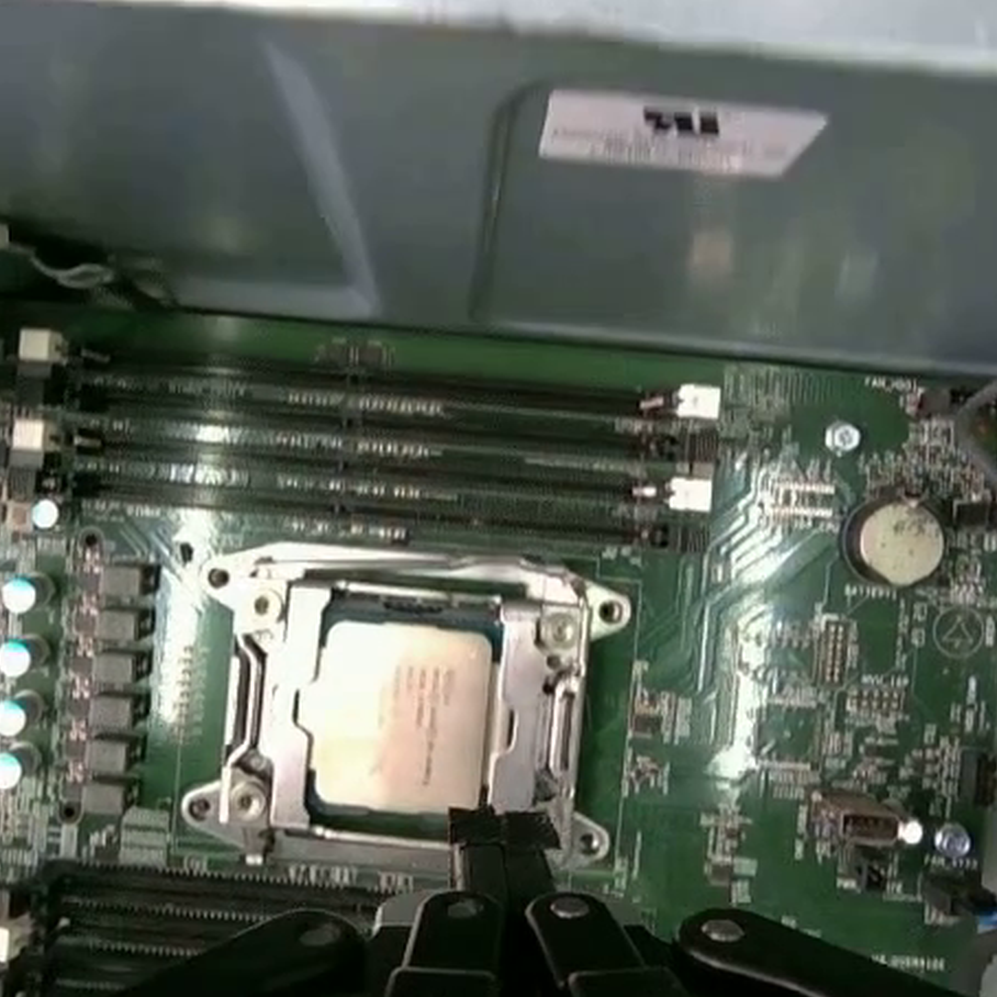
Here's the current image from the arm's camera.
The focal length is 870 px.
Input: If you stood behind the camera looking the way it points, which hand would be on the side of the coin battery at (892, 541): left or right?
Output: right
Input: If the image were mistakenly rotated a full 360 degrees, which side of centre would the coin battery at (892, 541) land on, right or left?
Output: right
